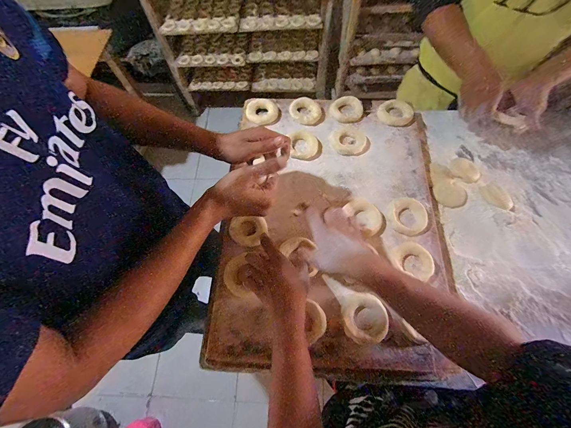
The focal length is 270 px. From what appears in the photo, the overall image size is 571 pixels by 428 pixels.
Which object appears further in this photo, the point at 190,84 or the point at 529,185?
the point at 190,84

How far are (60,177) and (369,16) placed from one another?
1466 mm

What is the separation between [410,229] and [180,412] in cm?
134.6

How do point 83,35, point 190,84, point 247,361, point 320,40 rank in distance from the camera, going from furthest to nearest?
1. point 190,84
2. point 320,40
3. point 83,35
4. point 247,361

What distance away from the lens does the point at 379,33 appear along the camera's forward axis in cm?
131.6

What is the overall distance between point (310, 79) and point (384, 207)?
1.385m

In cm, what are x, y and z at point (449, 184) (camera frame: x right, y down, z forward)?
(36.7, -6.6, 60.0)

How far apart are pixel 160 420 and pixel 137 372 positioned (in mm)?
233

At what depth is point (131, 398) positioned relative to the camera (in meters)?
1.205

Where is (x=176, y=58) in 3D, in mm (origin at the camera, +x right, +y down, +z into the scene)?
(-635, -904, 1559)

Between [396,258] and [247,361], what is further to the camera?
[396,258]

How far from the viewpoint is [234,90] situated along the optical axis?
5.879 feet

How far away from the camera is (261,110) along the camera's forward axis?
664 mm

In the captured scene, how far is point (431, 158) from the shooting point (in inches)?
25.87

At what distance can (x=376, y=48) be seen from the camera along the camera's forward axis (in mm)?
1392

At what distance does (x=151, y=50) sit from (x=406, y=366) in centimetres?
197.7

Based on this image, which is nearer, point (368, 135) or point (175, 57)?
point (368, 135)

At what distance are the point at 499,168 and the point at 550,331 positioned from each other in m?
0.353

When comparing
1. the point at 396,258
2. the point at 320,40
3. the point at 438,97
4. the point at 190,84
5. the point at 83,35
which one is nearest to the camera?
the point at 396,258

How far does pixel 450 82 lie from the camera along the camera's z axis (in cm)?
72.7

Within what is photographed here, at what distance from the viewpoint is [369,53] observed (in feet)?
4.679

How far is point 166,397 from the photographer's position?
1.254 m

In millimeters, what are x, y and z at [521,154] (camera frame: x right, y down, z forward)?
(566, -142, 643)
